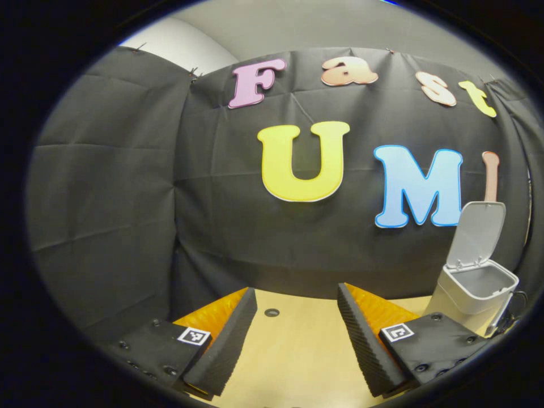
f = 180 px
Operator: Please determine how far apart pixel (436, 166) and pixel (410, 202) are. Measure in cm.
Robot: 20.1 cm
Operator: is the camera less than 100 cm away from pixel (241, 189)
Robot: yes
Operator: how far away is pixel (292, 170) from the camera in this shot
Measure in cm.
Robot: 67.0 cm
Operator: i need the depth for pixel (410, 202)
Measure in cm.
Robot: 49.6 cm
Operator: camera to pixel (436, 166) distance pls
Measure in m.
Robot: 0.451 m
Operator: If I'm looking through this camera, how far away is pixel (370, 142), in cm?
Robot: 55.8 cm
